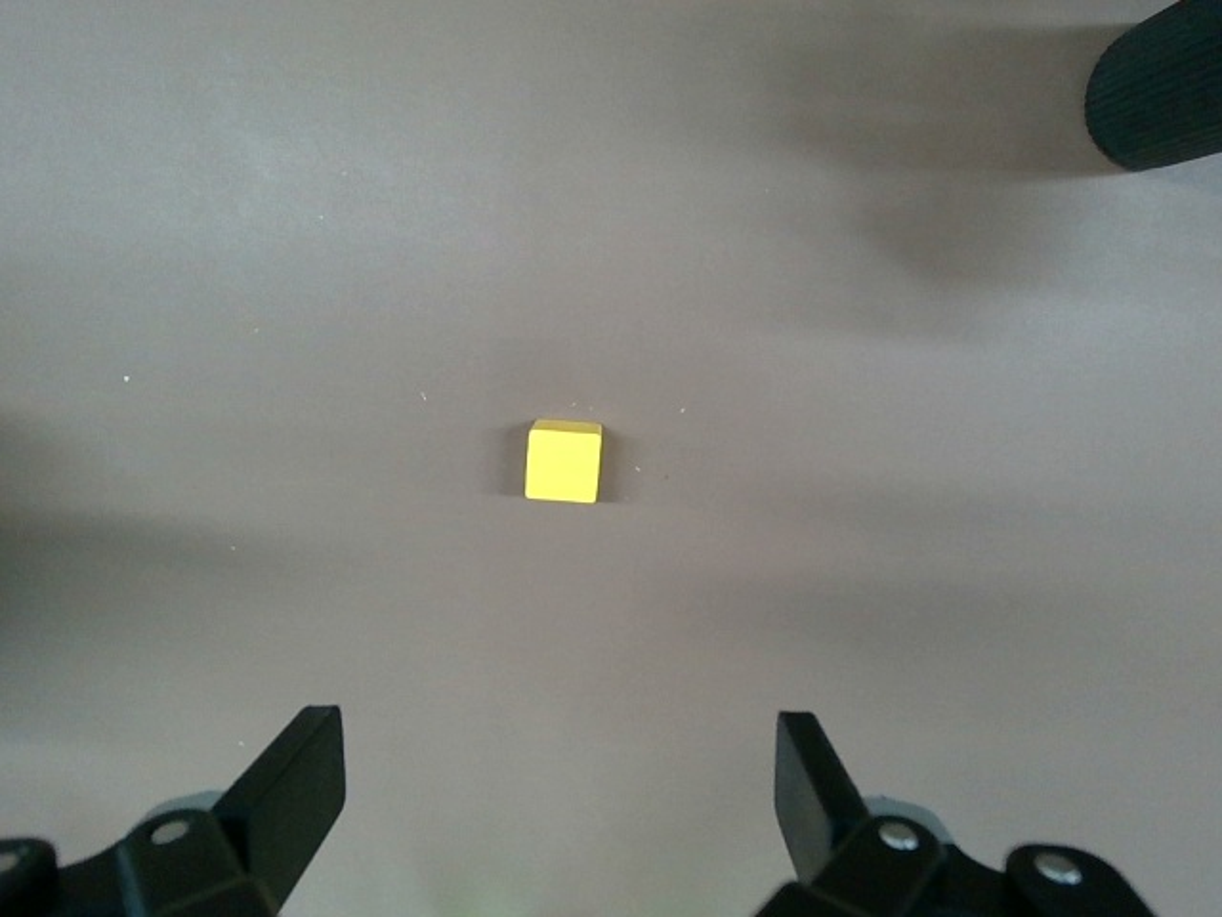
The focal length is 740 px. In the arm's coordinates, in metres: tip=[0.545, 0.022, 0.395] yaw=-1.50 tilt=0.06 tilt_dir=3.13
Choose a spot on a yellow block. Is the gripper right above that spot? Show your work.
Yellow block: pixel (566, 447)
Going straight down, the gripper lands at: (597, 457)
Error right in the image ≈ -0.022 m
Error up in the image ≈ 0.008 m
Image right, in the arm's axes = (cos(yaw), sin(yaw)) = (cos(-1.50), sin(-1.50)) = (0.071, -0.997)
Image up, in the arm's axes = (-sin(yaw), cos(yaw)) = (0.997, 0.071)
Move = error right × image right + error up × image up = -0.022 × (0.071, -0.997) + 0.008 × (0.997, 0.071) = (0.006, 0.023) m
New position = tip + move = (0.545, 0.022) + (0.006, 0.023) = (0.551, 0.045) m
Length of the move = √(0.006² + 0.023²) = 0.024 m
Lined up (within 0.02 m)? 0.024 ≥ 0.02, so no
